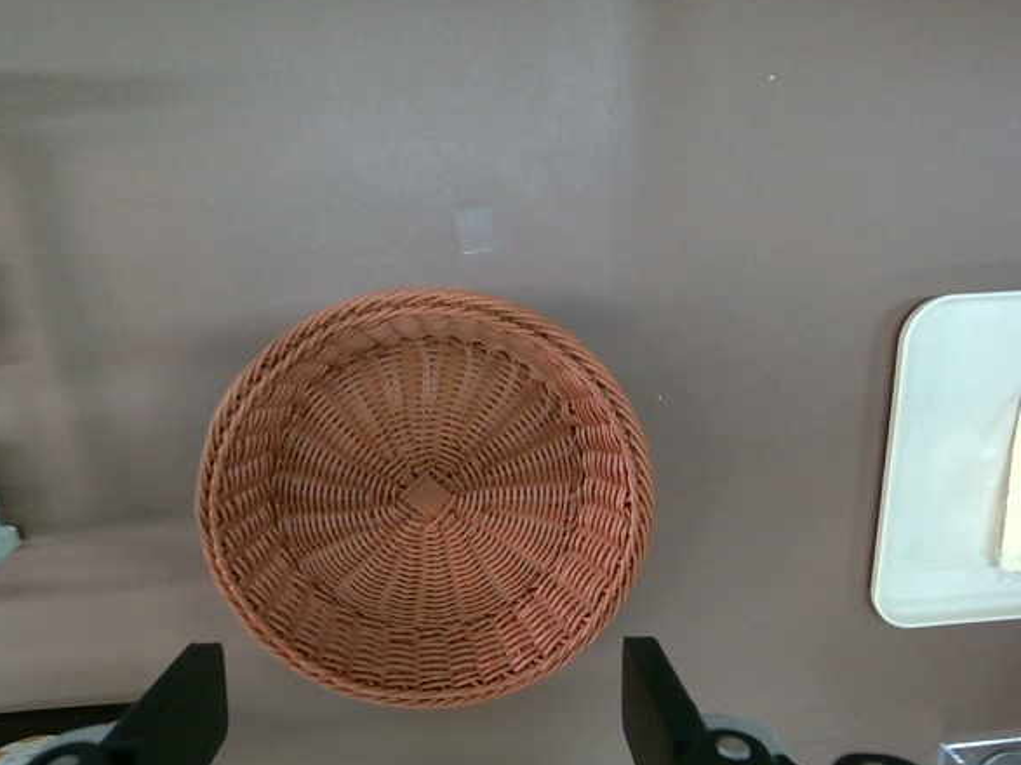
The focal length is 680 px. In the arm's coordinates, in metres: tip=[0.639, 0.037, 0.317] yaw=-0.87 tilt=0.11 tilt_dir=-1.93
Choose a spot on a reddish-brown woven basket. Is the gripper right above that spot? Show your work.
Reddish-brown woven basket: pixel (427, 487)
Spot straight below the gripper: (423, 365)
Error right in the image ≈ -0.001 m
Error up in the image ≈ -0.088 m
Image right, in the arm's axes = (cos(yaw), sin(yaw)) = (cos(-0.87), sin(-0.87)) = (0.645, -0.764)
Image up, in the arm's axes = (-sin(yaw), cos(yaw)) = (0.764, 0.645)
Move = error right × image right + error up × image up = -0.001 × (0.645, -0.764) + (-0.088) × (0.764, 0.645) = (-0.068, -0.056) m
New position = tip + move = (0.639, 0.037) + (-0.068, -0.056) = (0.571, -0.019) m
Distance to move = √((-0.068)² + (-0.056)²) = 0.088 m
Lined up (within 0.02 m)? 0.088 ≥ 0.02, so no
